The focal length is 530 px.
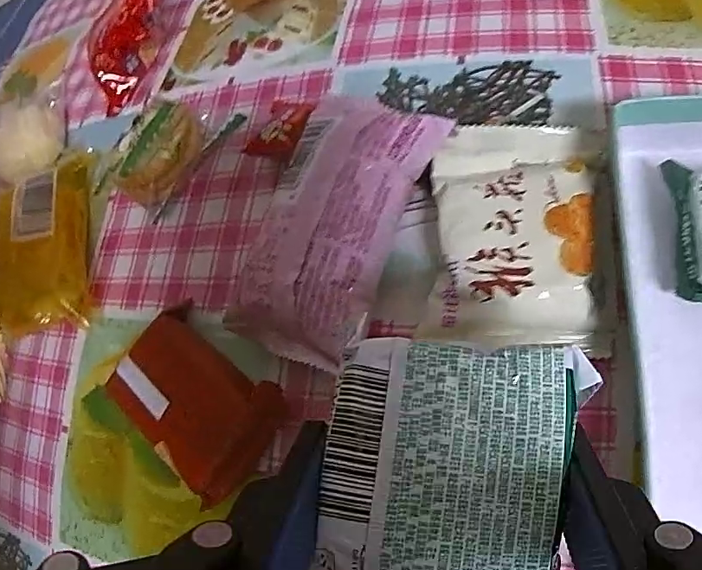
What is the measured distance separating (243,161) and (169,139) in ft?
0.126

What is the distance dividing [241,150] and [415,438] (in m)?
0.184

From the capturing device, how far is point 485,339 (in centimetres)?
16.3

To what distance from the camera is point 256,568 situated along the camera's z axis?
0.233 feet

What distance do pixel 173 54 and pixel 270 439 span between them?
24.2 cm

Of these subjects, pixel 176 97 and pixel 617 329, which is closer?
pixel 617 329

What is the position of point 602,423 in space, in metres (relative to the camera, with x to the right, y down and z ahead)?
(0.080, 0.045, 0.153)

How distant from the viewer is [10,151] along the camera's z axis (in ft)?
0.902

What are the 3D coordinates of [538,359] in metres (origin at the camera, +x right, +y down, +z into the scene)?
(0.038, 0.015, 0.102)

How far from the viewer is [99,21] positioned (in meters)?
0.267

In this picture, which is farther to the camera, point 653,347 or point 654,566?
point 653,347

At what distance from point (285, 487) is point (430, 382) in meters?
0.036

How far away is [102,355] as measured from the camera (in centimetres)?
23.4

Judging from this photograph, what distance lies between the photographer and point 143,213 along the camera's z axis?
0.256 meters

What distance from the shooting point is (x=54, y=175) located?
24.5 centimetres

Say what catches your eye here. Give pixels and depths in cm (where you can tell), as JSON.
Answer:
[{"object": "green-and-white biscuit packet", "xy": [452, 478], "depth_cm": 9.7}, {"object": "white packet", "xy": [513, 246], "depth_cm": 16.4}, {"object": "round biscuit", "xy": [159, 150], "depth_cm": 23.5}, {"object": "pink packet", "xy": [339, 220], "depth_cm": 17.1}, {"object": "brown-red packet", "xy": [192, 410], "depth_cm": 17.7}, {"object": "clear yellow cake packet", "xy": [42, 237]}]

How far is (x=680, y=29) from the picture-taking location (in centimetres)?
19.0

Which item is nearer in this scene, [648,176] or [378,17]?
[648,176]
